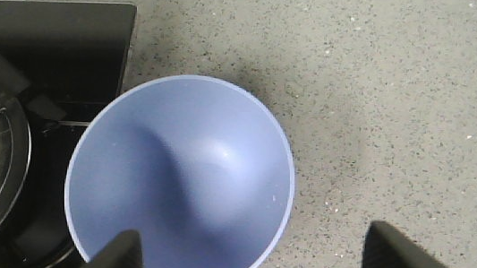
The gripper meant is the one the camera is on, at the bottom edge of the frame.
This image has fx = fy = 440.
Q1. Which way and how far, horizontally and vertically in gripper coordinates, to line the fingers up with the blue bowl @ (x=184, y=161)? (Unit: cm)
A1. 5.3 centimetres to the left, then 6.9 centimetres down

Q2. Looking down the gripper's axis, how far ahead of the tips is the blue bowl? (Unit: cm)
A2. around 22.2 centimetres

